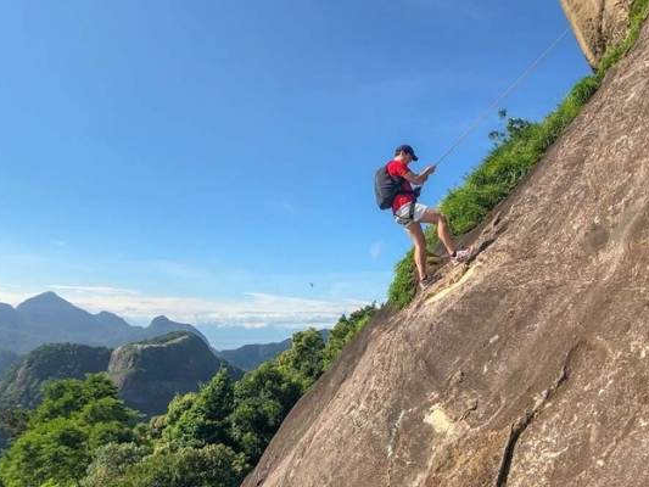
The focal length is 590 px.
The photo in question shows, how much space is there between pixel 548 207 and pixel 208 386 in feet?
171

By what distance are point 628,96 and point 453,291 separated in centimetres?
480

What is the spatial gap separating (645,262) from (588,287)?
34.7 inches

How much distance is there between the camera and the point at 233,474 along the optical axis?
4240 centimetres

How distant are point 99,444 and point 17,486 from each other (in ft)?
21.1

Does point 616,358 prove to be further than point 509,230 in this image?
No

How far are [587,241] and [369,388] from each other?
15.9ft

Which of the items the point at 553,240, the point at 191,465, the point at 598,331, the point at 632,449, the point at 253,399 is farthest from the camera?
the point at 253,399

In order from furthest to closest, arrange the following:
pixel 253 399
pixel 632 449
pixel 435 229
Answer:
pixel 253 399, pixel 435 229, pixel 632 449

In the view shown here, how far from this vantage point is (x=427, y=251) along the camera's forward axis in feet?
48.5

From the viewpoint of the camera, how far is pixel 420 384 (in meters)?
10.4

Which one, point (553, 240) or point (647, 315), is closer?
point (647, 315)

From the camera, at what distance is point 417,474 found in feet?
30.8

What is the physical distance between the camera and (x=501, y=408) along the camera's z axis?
8.77m

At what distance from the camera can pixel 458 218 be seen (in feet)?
48.3

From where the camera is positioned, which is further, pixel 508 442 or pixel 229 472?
pixel 229 472

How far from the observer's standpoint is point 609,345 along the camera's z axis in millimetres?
7972

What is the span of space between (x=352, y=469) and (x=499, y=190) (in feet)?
24.9

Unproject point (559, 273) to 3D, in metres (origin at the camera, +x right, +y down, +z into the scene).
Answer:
(3.84, 0.49, 9.61)

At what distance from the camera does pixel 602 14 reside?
16645 millimetres

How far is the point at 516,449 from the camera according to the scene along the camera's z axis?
819 cm

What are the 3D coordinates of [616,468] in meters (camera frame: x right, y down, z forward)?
(3.45, 2.65, 6.94)

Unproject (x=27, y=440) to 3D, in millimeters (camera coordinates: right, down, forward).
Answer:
(-24520, 16241, 49577)
